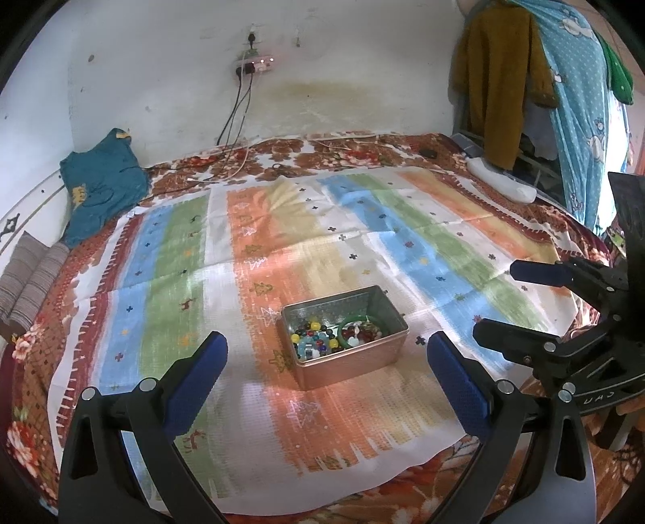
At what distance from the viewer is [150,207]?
2.216ft

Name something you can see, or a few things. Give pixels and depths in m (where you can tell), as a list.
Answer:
- open metal tin (355, 369): 0.287 m
- floral bedspread (36, 343)
- green bangle (357, 330)
- striped cloth (281, 250): 0.488 m
- teal garment (100, 186)

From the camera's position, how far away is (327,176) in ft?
2.79

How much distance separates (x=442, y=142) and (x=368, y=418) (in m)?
1.34

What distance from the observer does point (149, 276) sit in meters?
0.42

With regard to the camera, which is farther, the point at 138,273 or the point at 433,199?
the point at 433,199

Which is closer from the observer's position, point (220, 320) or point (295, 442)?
point (295, 442)

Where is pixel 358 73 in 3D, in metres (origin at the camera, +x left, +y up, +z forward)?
(-0.154, 0.934, 0.928)

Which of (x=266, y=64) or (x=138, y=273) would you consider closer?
(x=138, y=273)

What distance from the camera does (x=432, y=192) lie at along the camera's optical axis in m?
0.81

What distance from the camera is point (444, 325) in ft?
1.18

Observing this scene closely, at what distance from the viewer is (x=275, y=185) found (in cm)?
77.0

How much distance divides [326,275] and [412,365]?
229 mm

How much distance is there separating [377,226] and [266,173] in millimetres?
514

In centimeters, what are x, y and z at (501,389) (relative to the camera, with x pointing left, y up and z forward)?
(-5.9, -4.2, 6.1)

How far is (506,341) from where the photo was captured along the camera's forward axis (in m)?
0.10

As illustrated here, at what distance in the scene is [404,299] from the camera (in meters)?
0.39

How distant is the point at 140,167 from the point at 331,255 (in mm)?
962
